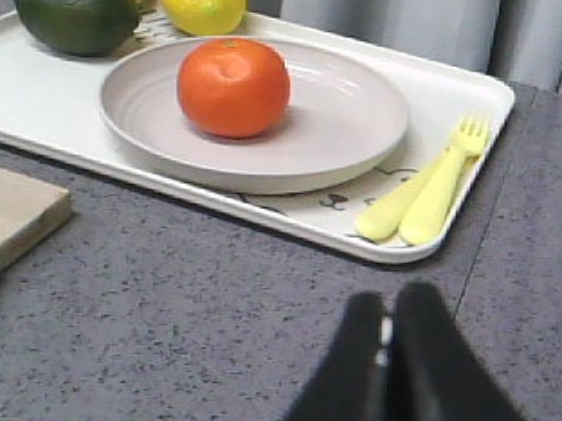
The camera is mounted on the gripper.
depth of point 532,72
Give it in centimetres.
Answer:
~68.9 cm.
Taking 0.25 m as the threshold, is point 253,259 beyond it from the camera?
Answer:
Yes.
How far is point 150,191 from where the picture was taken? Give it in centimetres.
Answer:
~52.7 cm.
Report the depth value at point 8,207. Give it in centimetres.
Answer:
~47.9 cm.
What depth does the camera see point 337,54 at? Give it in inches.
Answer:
~25.9 in.
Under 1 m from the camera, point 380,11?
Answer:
Yes.
